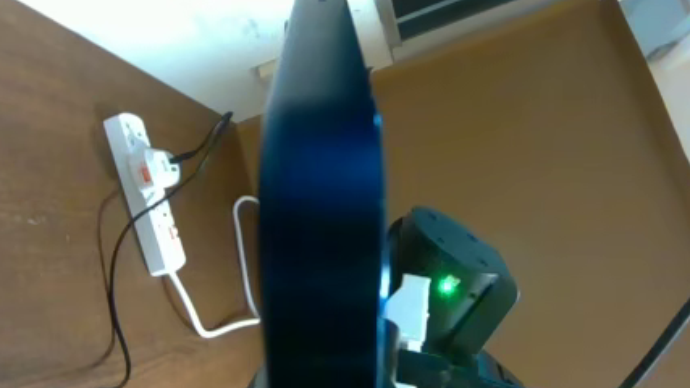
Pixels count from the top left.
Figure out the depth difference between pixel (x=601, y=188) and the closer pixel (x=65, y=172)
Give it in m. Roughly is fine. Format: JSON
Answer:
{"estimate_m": 0.41}
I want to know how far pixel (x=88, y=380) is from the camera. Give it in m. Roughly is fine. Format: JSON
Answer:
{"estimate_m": 0.48}
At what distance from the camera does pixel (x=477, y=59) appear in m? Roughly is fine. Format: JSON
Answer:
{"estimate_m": 1.03}
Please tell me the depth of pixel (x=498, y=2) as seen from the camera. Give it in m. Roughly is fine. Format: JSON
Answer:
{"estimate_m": 1.02}
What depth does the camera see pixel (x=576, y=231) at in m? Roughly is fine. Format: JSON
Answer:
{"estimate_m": 0.95}
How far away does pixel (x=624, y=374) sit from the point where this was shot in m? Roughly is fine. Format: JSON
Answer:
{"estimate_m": 0.91}
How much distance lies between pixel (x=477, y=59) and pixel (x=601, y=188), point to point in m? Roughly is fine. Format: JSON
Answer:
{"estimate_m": 0.33}
